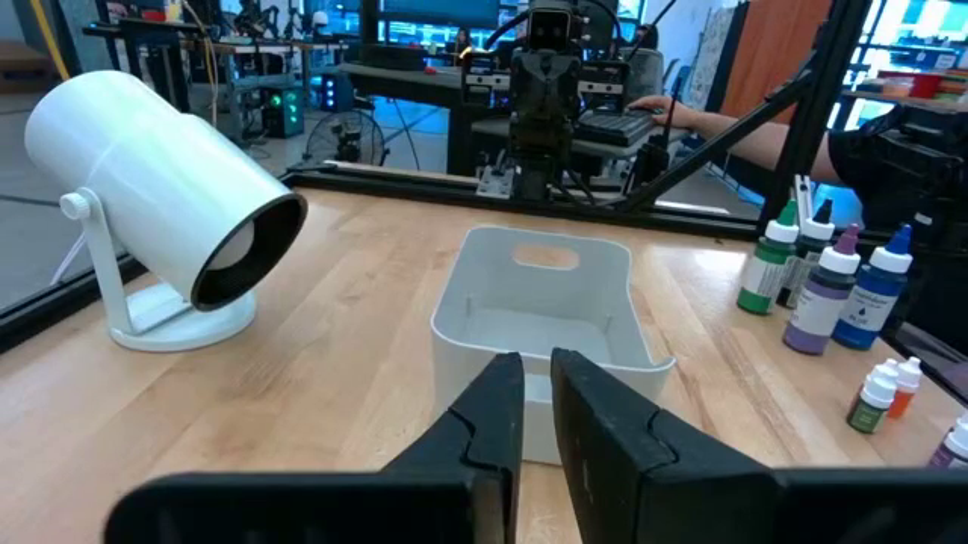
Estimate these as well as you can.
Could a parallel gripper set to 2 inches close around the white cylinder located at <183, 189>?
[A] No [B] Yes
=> A
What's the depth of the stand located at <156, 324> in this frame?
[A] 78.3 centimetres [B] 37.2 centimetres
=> B
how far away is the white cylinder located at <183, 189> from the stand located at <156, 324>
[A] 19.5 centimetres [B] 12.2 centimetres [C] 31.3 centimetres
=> B
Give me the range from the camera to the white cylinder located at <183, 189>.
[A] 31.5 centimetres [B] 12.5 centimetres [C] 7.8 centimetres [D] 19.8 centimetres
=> A
